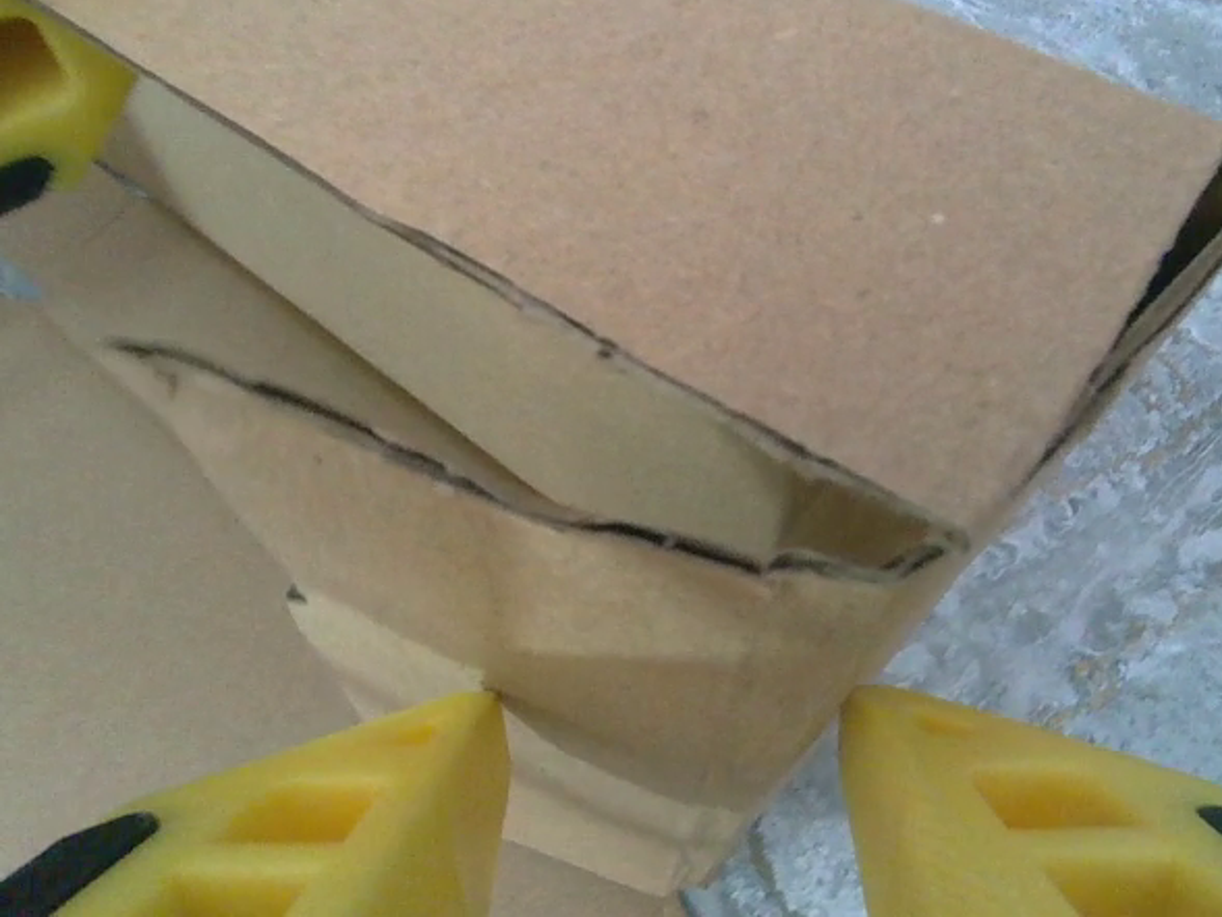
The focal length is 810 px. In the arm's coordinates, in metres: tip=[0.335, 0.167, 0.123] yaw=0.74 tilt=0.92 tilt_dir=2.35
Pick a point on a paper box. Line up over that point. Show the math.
Paper box: pixel (727, 272)
Going straight down, the gripper lands at: (675, 726)
Offset right in the image ≈ 0.007 m
Offset up in the image ≈ 0.026 m
Image right, in the arm's axes = (cos(yaw), sin(yaw)) = (cos(0.74), sin(0.74)) = (0.738, 0.674)
Image up, in the arm's axes = (-sin(yaw), cos(yaw)) = (-0.674, 0.738)
Move = offset right × image right + offset up × image up = 0.007 × (0.738, 0.674) + 0.026 × (-0.674, 0.738) = (-0.012, 0.024) m
Goal = tip + move = (0.335, 0.167) + (-0.012, 0.024) = (0.323, 0.191) m
Distance to move = √((-0.012)² + 0.024²) = 0.027 m
Lined up before the move (within 0.02 m)? 0.027 ≥ 0.02, so no
